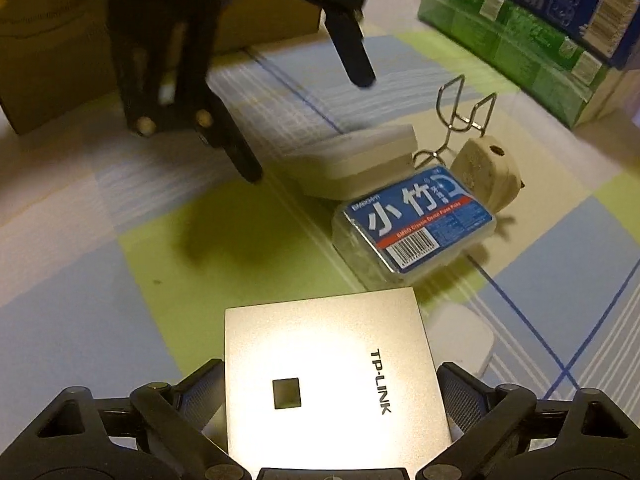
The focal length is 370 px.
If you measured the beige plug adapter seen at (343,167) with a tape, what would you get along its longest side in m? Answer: 0.068
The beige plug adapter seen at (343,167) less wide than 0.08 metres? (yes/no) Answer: Yes
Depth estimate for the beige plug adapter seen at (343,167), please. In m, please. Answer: 0.175
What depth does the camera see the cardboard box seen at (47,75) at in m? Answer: 0.212
